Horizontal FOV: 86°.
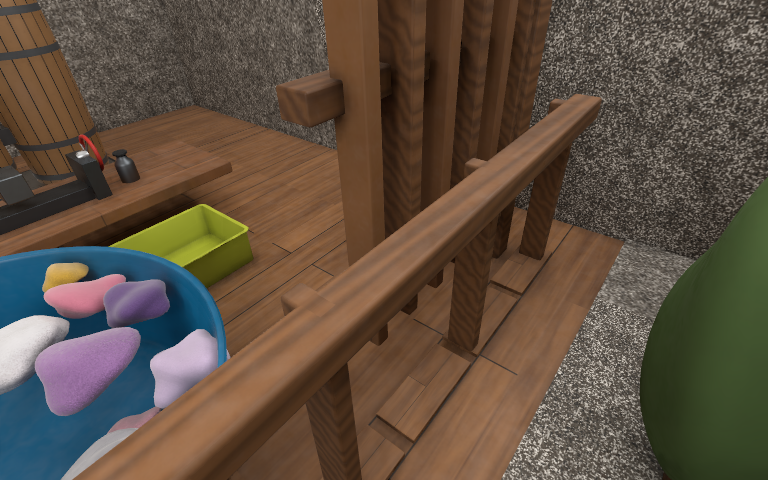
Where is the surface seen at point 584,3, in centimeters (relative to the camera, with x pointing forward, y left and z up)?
(158.9, -77.8, 91.8)

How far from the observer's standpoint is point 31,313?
1451 millimetres

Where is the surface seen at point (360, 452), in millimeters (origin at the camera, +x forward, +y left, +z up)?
(1142, 66, -593)

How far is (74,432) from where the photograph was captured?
1.215 m

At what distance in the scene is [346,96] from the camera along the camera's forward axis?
2.729 feet

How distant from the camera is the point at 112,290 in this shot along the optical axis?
123.1 cm

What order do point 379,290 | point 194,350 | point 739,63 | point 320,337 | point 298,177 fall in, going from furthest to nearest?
point 298,177 > point 739,63 > point 194,350 > point 379,290 > point 320,337

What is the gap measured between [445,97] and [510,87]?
489 mm

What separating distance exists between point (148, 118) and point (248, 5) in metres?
1.489

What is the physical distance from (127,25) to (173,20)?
1.147 feet

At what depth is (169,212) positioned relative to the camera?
226.3cm

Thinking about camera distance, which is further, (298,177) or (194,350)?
(298,177)

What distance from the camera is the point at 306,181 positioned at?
252.0cm

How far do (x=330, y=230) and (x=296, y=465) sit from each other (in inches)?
45.55

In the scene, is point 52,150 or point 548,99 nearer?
point 548,99

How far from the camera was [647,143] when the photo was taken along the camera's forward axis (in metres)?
1.682

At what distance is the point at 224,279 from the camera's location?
5.871ft

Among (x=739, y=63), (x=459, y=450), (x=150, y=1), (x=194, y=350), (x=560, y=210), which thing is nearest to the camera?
(x=194, y=350)

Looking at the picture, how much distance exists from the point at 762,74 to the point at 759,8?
0.208 m

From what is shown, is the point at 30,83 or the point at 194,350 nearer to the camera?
the point at 194,350

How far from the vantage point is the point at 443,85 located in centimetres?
104.1

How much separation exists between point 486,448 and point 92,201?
1834 millimetres

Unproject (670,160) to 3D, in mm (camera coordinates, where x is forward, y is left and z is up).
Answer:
(1660, -1162, 322)
